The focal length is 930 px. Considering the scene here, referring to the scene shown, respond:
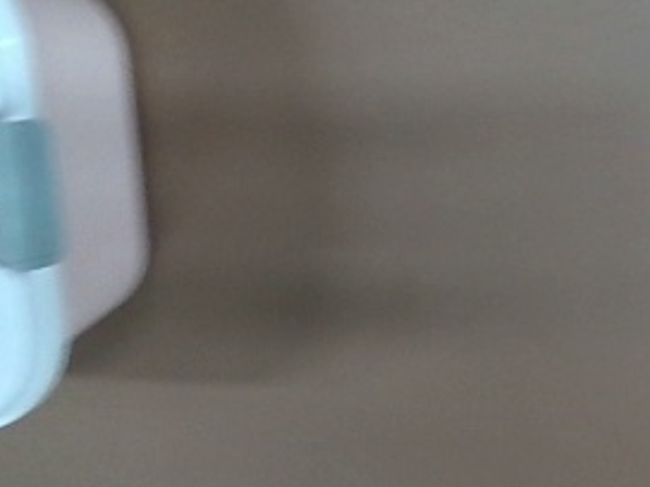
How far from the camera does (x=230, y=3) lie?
54.2cm

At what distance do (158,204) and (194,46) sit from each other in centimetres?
9.7

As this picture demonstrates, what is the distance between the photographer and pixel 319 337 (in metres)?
0.570

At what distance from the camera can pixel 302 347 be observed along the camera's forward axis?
1.884 feet

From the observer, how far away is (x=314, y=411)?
58.1cm

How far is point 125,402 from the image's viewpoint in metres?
0.623

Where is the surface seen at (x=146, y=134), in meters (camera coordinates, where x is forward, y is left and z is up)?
(0.575, 0.102, 0.063)

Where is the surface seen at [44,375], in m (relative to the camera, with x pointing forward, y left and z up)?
(0.456, 0.128, -0.063)

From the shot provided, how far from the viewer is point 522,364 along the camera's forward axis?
1.747 ft

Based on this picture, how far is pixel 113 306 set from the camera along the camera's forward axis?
1.857ft

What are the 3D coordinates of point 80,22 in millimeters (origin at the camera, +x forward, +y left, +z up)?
(510, 123, 113)

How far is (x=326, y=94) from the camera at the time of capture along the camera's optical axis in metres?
0.536

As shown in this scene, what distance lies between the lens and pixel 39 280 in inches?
17.43

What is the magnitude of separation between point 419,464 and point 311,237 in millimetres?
155

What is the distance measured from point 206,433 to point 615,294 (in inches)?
10.85

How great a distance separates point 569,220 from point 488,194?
0.158ft

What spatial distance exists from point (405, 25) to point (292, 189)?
116mm
